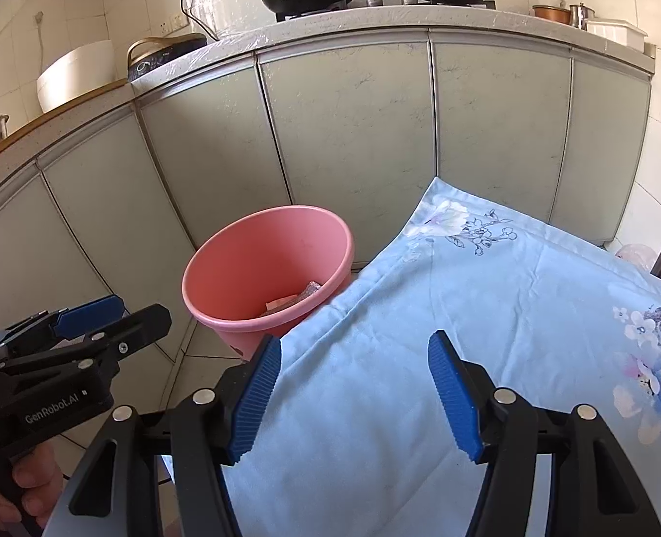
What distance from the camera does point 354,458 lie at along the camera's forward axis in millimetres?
181

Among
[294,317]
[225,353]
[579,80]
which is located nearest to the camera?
[294,317]

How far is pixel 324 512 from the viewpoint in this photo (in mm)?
152

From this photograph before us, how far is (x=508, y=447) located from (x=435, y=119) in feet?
2.344

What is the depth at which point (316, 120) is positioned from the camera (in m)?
0.645

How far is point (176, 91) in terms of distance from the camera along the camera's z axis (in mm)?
596

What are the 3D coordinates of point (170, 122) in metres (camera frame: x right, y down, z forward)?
(-0.438, -0.384, 0.653)

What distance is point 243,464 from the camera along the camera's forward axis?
186mm

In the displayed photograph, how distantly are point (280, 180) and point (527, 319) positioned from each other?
0.681 meters

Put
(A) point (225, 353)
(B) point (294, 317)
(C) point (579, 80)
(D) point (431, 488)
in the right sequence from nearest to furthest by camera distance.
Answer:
1. (D) point (431, 488)
2. (B) point (294, 317)
3. (C) point (579, 80)
4. (A) point (225, 353)

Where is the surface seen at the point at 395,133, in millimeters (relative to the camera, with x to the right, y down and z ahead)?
(152, -321, 650)

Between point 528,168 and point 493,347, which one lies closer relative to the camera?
point 493,347

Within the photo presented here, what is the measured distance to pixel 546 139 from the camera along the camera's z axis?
0.587m

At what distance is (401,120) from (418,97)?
7.1 cm

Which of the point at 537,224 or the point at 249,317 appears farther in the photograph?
the point at 249,317

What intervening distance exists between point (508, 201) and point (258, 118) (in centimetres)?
71.4

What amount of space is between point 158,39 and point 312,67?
525 millimetres

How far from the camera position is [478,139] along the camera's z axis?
62.7 cm

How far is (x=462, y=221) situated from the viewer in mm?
330

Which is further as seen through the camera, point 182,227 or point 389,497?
point 182,227

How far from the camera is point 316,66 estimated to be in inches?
21.91

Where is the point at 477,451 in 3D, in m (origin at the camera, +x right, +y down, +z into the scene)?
(0.036, 0.047, 0.060)

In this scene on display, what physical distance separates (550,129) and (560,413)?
32.25 inches
